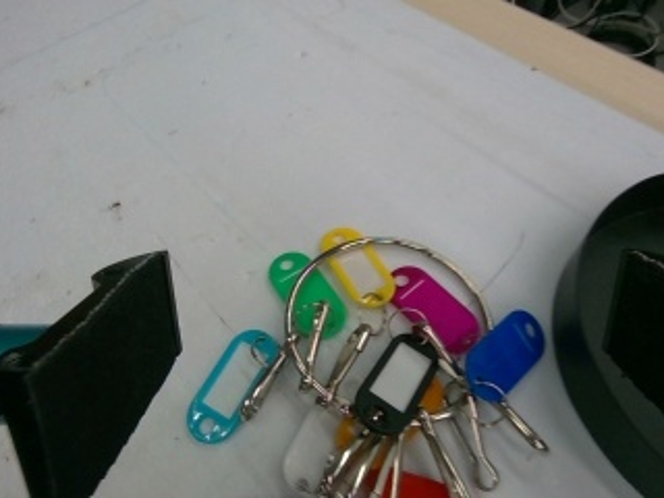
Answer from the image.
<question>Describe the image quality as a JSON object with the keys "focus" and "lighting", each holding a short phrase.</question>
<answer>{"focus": "slightly soft", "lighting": "dim and fairly even"}</answer>
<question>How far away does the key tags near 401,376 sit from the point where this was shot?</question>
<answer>7 in.</answer>
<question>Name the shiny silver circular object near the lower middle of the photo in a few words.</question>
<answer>A large metal key ring</answer>
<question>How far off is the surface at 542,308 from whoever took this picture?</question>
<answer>8 in.</answer>
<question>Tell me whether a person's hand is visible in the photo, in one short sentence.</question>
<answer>No, there is no person's hand visible in the photo.</answer>
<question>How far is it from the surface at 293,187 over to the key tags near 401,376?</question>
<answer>5 in.</answer>
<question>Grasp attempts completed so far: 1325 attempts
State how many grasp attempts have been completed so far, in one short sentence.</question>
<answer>So far, 1325 grasp attempts have been completed.</answer>
